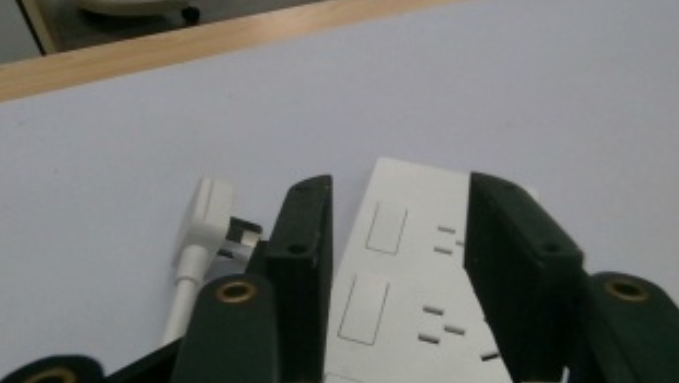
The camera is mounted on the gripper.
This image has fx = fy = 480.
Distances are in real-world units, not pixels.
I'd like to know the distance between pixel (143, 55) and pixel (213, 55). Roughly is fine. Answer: 3 inches
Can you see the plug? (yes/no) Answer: yes
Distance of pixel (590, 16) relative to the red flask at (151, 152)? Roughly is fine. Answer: no red flask visible
